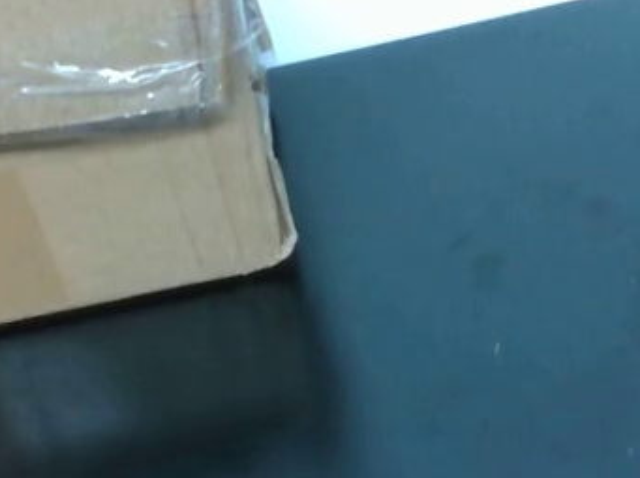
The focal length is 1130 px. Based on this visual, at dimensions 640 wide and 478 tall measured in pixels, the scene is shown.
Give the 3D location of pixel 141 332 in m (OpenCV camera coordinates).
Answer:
(-0.080, 0.042, 0.507)

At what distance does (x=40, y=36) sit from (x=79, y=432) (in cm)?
15.7

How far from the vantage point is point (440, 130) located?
0.598m

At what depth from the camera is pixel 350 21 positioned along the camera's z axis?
2.232ft

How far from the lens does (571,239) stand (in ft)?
1.678

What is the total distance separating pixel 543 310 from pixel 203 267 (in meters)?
0.154

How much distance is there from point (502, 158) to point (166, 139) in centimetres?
18.2

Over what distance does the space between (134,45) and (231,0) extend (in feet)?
0.133

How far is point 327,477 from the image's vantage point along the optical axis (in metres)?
0.421

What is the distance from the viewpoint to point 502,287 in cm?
49.2

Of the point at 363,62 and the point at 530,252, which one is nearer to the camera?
the point at 530,252

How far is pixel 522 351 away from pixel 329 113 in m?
0.219

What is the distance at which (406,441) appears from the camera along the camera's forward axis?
43.0 cm

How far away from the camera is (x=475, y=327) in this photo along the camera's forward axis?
0.475 metres

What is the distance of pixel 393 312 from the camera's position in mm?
491

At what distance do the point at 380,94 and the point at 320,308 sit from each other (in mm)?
178

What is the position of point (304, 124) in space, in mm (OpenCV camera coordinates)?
(-8, -62, 624)

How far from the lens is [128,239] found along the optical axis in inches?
19.88

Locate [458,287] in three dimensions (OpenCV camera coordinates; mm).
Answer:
(61, 21, 496)

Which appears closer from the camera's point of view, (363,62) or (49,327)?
(49,327)
